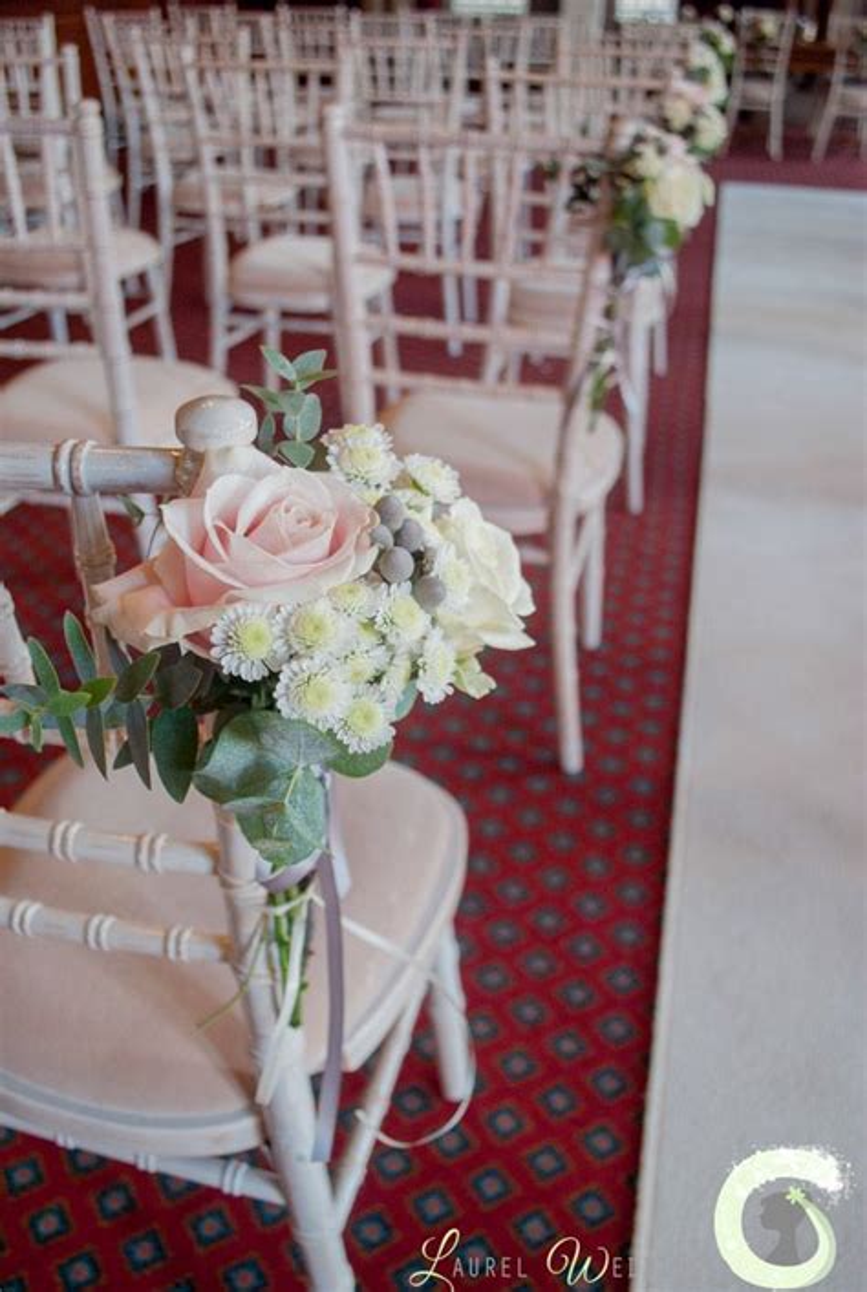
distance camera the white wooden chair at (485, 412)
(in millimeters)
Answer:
2301 mm
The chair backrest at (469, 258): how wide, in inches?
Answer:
14.8 in
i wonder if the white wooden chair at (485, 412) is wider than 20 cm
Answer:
Yes
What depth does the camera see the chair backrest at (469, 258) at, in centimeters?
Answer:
227.2 cm
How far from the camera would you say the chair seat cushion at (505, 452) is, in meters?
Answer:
2.193 m
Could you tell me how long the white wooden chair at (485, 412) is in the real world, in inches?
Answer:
32.9 in
